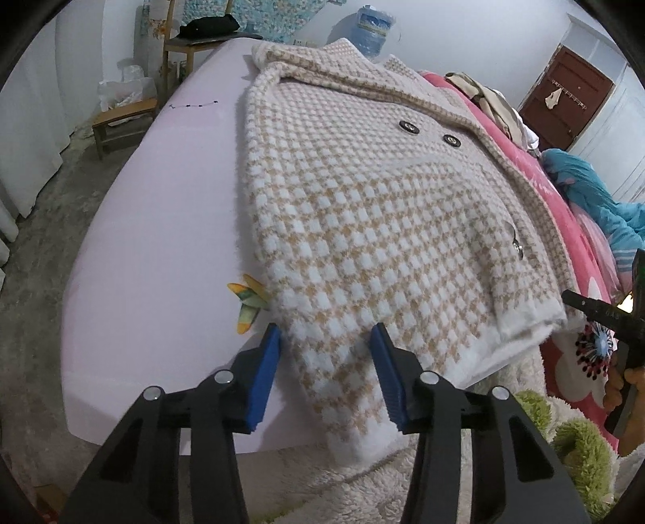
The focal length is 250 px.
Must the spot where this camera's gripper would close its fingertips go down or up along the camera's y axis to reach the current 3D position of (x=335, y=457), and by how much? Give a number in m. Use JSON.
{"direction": "down", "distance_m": 0.058}

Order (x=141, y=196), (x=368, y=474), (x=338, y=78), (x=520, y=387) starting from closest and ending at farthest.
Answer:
(x=368, y=474), (x=141, y=196), (x=520, y=387), (x=338, y=78)

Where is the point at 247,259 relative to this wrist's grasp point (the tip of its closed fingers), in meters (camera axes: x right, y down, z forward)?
(-0.040, -0.041, 0.001)

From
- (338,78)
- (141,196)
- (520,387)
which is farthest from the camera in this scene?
(338,78)

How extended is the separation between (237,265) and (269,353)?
53mm

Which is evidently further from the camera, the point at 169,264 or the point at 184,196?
the point at 184,196

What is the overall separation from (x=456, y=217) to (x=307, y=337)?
14.5 cm

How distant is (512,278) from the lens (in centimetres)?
14.4

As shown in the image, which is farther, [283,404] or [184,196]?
[184,196]

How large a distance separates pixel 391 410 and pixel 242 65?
0.453 metres

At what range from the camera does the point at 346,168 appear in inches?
6.51

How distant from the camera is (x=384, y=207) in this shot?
0.153 meters

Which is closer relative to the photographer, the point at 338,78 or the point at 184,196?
the point at 184,196

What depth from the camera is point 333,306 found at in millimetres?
119

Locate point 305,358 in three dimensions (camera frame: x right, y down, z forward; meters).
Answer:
(-0.007, 0.040, 0.108)

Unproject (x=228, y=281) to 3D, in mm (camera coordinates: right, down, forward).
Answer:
(-49, 6, 123)

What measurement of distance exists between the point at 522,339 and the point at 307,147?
224mm

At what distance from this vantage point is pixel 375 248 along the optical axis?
0.137 meters

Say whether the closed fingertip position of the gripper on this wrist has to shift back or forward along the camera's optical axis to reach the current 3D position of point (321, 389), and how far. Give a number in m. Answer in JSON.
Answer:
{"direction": "back", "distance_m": 0.026}

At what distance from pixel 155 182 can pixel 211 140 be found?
6.0 cm

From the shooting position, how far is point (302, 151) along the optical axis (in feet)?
0.561

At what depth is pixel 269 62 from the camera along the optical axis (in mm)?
231

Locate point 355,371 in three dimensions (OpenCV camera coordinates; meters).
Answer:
(0.015, 0.046, 0.108)

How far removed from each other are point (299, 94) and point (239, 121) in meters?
0.098

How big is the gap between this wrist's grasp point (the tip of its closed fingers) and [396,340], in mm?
40

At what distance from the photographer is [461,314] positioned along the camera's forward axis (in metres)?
0.137

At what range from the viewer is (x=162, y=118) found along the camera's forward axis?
0.170 meters
